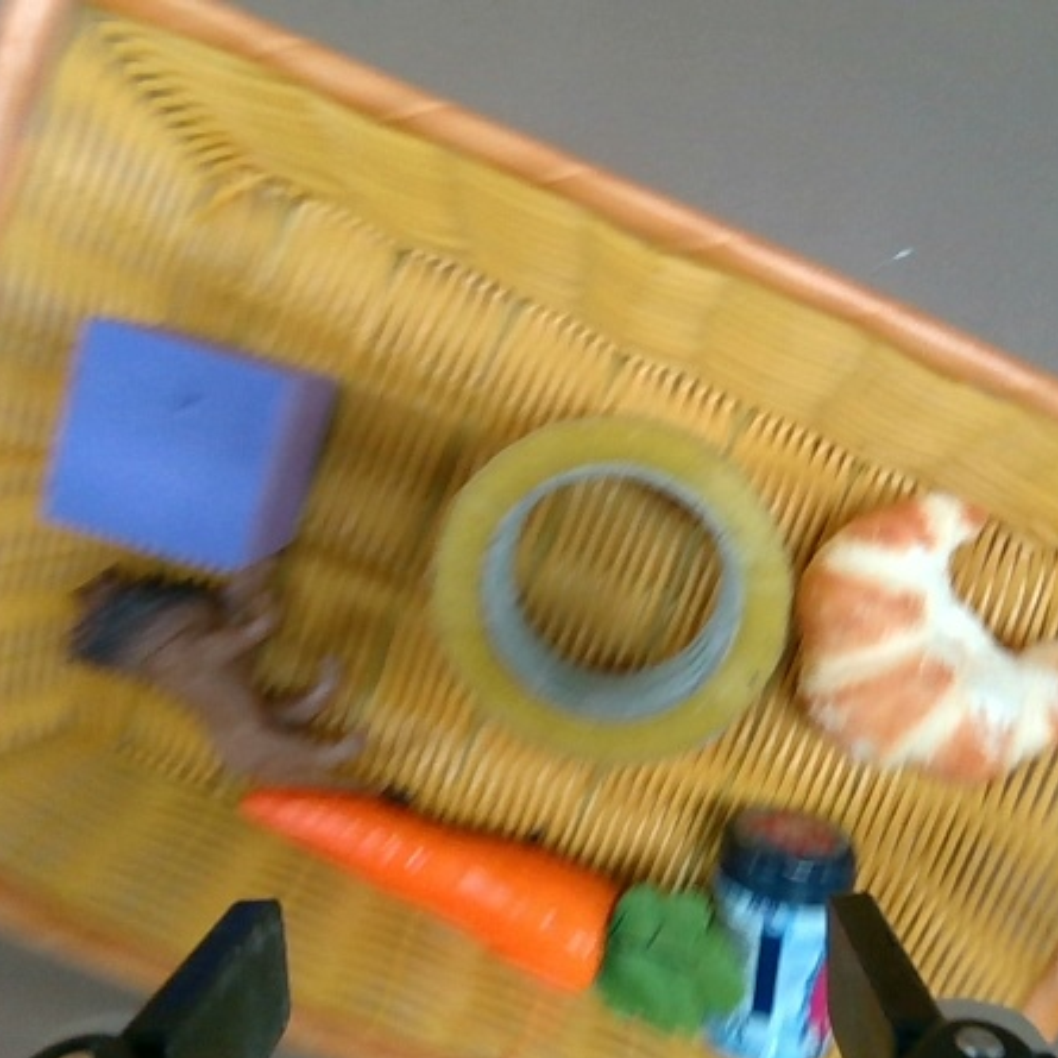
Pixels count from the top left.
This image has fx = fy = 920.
Is the basket @ (172, 165) to the left or right of the tape @ (657, 712) in the image?
Options: right | left
left
Moving the basket @ (172, 165) toward the tape @ (657, 712): up or down, as seen in the picture?
Options: down | up
down
Is the tape @ (657, 712) too wide for a 44 mm grip?
Options: Yes | No
Yes
